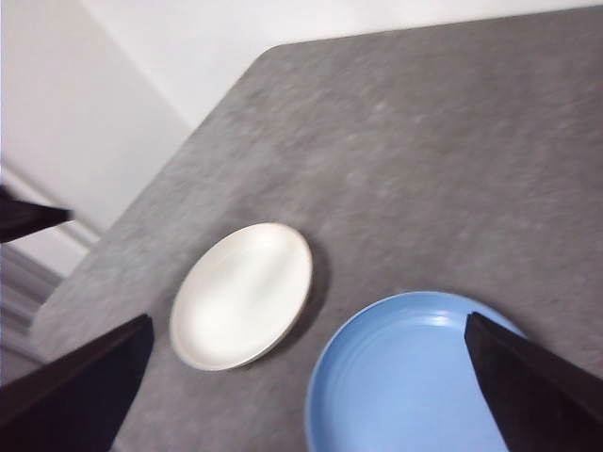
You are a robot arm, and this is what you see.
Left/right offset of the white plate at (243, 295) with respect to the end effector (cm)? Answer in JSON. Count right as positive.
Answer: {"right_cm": -8.3}
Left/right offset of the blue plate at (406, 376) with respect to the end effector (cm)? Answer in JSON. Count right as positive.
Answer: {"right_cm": 8.6}
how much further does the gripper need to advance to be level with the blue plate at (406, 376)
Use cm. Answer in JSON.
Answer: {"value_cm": 20.0}
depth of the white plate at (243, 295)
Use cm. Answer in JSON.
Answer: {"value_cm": 53.9}
